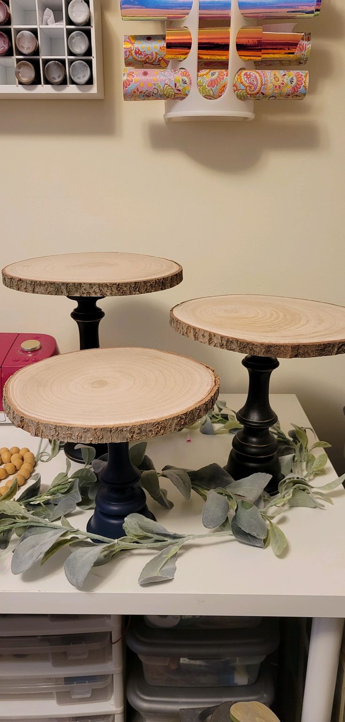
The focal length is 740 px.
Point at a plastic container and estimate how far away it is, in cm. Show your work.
Pixel: (202, 653)
Edges: (133, 651), (276, 647)
Apparent span = sqrt((276 - 133)^2 + (651 - 647)^2) = 143 px
Real span: about 20.5 cm
Depth = focal length * real span / apparent span = 740 * 20.5 / 143 = 106.1 cm
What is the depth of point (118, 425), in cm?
81.7
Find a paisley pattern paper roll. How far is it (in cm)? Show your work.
Pixel: (270, 84)
Edges: (233, 84), (307, 83)
Apparent span = sqrt((307 - 233)^2 + (84 - 83)^2) = 74 px
Real span: about 11.8 cm
Depth = focal length * real span / apparent span = 740 * 11.8 / 74 = 118.0 cm
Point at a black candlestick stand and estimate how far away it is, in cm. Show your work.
Pixel: (86, 341)
Edges: (82, 462), (88, 296)
Apparent span = sqrt((88 - 82)^2 + (462 - 296)^2) = 166 px
Real span: about 26.3 cm
Depth = focal length * real span / apparent span = 740 * 26.3 / 166 = 117.2 cm
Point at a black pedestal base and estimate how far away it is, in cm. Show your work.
Pixel: (257, 426)
Edges: (259, 356), (266, 490)
Apparent span = sqrt((266 - 259)^2 + (490 - 356)^2) = 134 px
Real span: about 19.8 cm
Depth = focal length * real span / apparent span = 740 * 19.8 / 134 = 109.3 cm
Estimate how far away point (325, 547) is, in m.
0.96
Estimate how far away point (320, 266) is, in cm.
137.1
